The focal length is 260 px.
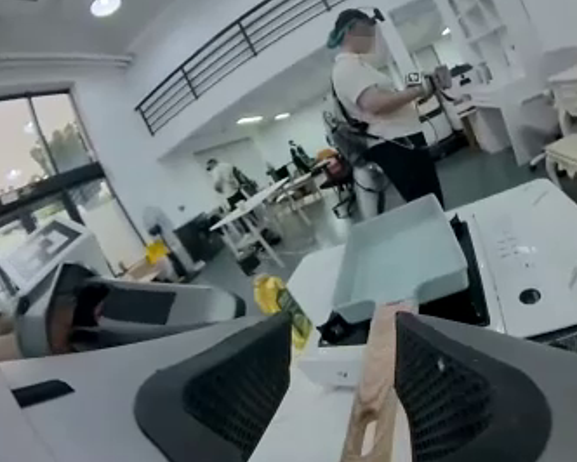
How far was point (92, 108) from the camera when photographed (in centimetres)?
431.8

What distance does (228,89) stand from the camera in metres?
4.356

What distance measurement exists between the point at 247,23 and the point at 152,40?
2.301 meters

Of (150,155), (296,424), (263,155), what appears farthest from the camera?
(263,155)

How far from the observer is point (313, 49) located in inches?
141.50

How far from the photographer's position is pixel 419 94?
3.362 feet

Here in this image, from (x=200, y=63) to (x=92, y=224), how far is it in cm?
350.5

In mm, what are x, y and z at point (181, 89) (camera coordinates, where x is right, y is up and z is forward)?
(-2205, 2702, 4646)

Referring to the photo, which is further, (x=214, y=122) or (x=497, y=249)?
(x=214, y=122)

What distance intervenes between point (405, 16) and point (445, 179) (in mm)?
3180

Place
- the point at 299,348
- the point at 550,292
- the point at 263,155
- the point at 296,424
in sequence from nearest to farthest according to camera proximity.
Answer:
the point at 550,292 → the point at 296,424 → the point at 299,348 → the point at 263,155

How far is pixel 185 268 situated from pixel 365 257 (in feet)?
15.990

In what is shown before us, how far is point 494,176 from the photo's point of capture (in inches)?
76.33

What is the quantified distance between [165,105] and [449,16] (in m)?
5.379

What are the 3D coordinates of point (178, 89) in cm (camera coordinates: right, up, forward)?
(-231.9, 275.2, 472.8)

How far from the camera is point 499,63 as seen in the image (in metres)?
1.788

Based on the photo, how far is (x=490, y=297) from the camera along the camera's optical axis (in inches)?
9.09

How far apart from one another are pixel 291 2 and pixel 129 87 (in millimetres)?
4023

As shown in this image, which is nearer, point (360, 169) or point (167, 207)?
point (360, 169)

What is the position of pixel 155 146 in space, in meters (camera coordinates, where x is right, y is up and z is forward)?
(-2.963, 1.747, 5.390)

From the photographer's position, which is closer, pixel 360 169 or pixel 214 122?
pixel 360 169

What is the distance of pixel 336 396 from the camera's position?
13.61 inches

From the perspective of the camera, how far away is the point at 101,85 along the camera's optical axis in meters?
4.478
